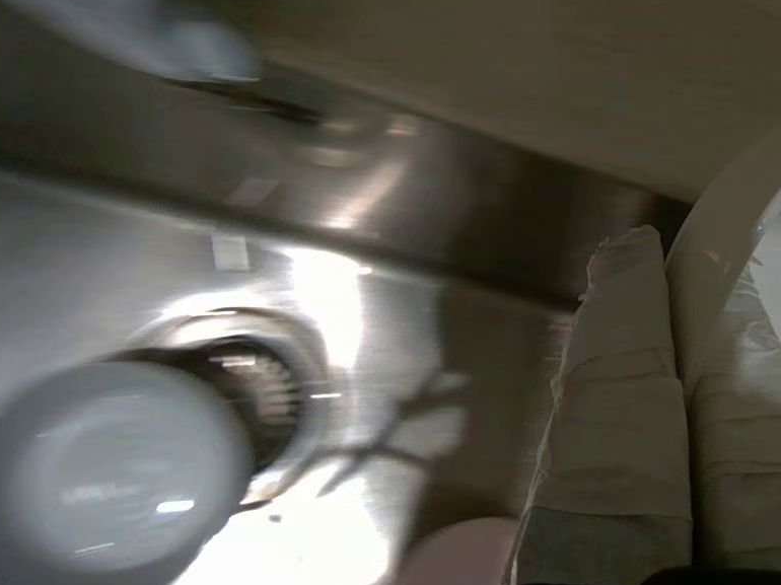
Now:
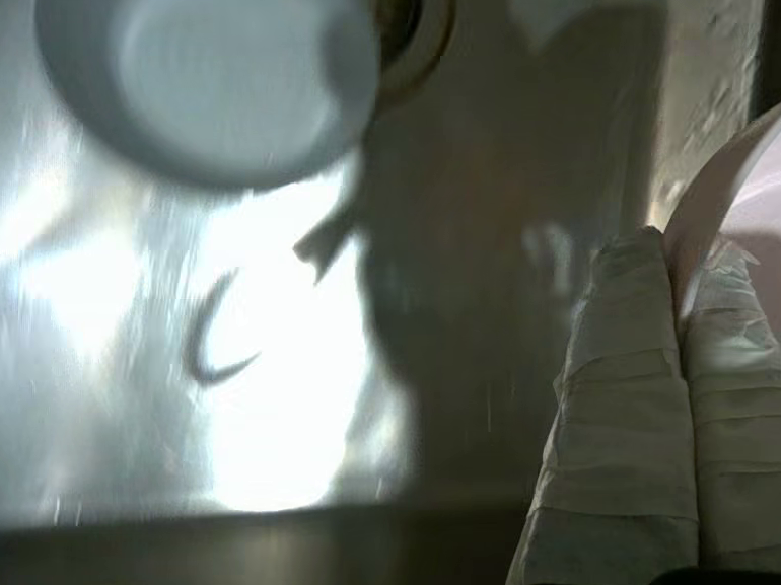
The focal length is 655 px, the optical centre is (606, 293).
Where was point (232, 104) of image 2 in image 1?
[155, 505]
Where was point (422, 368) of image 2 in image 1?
out of view
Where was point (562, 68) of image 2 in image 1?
[454, 476]
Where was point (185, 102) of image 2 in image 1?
[114, 503]
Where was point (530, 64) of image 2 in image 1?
[426, 472]
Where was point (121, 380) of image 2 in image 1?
out of view
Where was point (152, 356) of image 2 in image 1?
out of view
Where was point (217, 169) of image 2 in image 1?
[125, 559]
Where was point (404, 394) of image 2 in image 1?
out of view
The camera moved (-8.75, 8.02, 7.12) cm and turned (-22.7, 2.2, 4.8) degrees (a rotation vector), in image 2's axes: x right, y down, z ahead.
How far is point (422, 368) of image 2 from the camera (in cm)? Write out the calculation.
Same point in image 1: out of view, so can't triangulate
Depth by eye ≈ 35.5 cm
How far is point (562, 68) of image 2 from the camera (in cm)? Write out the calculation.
Same point in image 1: (454, 476)
Lens distortion: small
Without the rotation = (454, 476) rotated by (22.7, -2.2, -4.8) degrees = (437, 225)
Parallax in y = 225 − 68 = 157 px
Pixels from centre = 225 − 293 = -68 px
Depth = (focal length × move down − pixels from centre × move ahead) ÷ parallax = (655 × 8.02 − (-68) × 7.12) ÷ 157 = (5253.1 − (-484.16)) ÷ 157 = 5737.26 ÷ 157 = 36.5 cm
